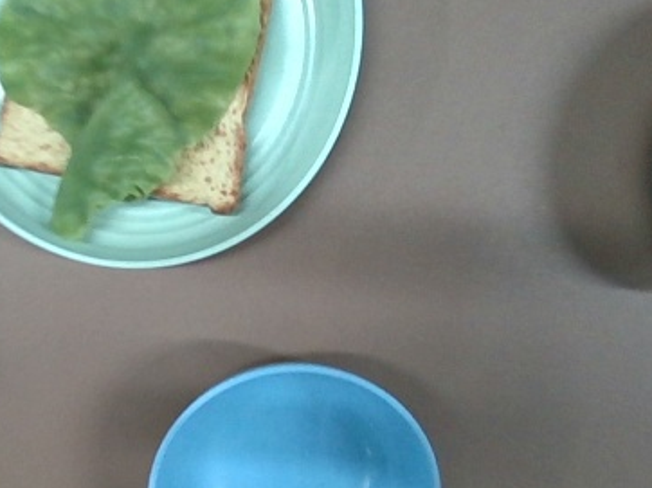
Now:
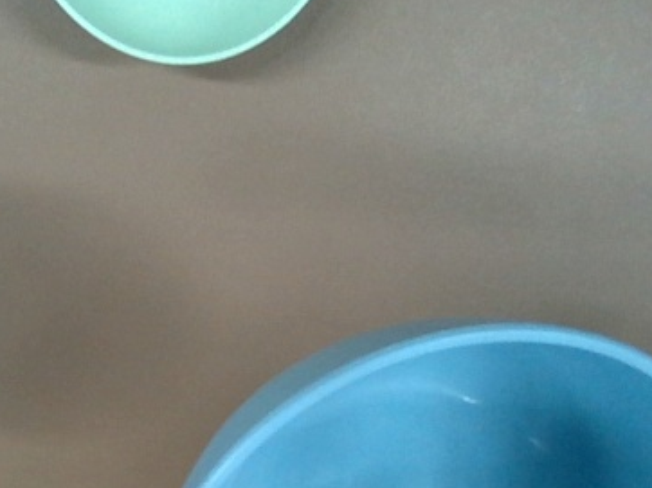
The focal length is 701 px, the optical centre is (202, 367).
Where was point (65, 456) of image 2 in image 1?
out of view
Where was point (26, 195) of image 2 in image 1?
[551, 414]
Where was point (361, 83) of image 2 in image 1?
out of view
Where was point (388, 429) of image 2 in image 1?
out of view
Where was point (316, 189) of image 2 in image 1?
out of view
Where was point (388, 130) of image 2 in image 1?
out of view
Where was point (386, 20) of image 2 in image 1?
out of view
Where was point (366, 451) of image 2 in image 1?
out of view
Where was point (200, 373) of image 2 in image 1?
out of view
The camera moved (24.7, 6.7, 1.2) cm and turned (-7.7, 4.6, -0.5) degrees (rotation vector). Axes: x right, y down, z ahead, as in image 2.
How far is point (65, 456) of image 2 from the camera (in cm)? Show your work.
In image 1: out of view, so can't triangulate
Depth ≈ 42.9 cm
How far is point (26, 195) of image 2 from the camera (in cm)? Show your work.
In image 1: (551, 414)
Lens distortion: small
Corrected for the turn = (551, 414) rotated by (7.7, -4.6, 0.5) degrees = (483, 322)
Disparity in x = 483 - 26 = 457 px
Pixels from centre = 483 - 202 = 281 px
Depth = (focal length · move right - pixels from centre · move ahead) / disparity = (701 · 24.7 - 281 · 1.2) / 457 = (17314.7 - 337.2) / 457 = 16977.5 / 457 = 37.1 cm
